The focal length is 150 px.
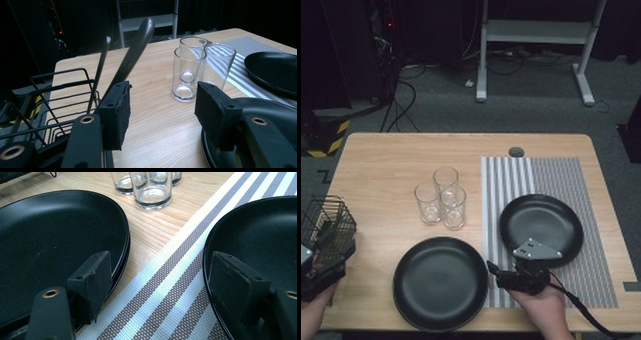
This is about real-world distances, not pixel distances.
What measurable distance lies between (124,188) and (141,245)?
12.4 cm

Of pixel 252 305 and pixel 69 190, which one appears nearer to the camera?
pixel 252 305

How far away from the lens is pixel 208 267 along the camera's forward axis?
0.409 feet

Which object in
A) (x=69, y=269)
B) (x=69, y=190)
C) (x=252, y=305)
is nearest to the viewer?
(x=252, y=305)

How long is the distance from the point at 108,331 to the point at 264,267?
5.87 inches

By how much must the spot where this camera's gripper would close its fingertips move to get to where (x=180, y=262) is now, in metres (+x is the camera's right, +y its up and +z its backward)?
(0.026, -0.001, -0.050)

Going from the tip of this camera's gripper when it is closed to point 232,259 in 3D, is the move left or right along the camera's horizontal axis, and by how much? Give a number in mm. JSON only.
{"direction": "right", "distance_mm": 37}

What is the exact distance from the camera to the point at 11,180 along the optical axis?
1.158ft

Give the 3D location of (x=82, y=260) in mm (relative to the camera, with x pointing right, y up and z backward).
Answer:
(-67, -5, -154)

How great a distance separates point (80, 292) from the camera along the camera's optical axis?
6.7 centimetres

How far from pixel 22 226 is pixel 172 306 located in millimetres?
218

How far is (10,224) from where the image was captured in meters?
0.201

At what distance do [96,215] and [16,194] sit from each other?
0.241m

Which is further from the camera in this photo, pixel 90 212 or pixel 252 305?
pixel 90 212

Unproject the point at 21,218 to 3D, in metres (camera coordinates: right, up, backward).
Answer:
(-0.174, 0.051, -0.207)

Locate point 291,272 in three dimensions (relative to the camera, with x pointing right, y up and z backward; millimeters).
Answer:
(127, -15, -134)

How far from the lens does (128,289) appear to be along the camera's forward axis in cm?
14.9

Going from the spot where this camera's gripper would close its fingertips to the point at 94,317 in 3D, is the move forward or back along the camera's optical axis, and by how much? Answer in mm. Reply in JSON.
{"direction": "back", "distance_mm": 40}

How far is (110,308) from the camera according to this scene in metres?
0.139

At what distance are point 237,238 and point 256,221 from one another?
1.37 inches

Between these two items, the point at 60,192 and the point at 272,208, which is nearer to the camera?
the point at 272,208

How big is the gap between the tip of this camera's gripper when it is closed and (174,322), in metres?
0.052

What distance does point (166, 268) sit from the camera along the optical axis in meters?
0.159

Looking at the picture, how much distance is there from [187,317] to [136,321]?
0.142 ft

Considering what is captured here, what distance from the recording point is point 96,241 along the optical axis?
17.0 centimetres

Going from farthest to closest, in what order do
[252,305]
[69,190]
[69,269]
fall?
[69,190] → [69,269] → [252,305]

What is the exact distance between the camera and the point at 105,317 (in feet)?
0.437
